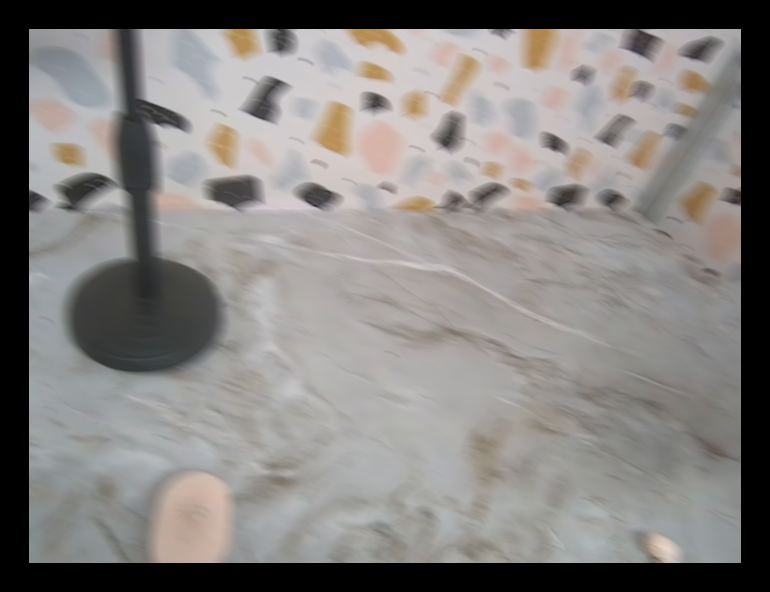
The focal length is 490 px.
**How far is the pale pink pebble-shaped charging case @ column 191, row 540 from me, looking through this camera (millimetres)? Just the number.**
246

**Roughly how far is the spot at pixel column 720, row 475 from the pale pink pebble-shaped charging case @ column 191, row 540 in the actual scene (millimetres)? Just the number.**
439

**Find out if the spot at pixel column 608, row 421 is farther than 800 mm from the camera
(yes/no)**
no

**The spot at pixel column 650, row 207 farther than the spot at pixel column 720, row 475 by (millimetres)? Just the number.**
424

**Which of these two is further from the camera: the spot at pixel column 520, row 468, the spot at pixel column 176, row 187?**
spot at pixel column 176, row 187

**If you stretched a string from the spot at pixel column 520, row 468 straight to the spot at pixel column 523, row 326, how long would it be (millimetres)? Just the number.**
172

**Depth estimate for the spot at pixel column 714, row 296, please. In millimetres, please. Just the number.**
685

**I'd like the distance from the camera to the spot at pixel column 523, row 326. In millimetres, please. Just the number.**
519

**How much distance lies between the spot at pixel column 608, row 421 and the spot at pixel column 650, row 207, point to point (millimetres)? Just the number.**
528

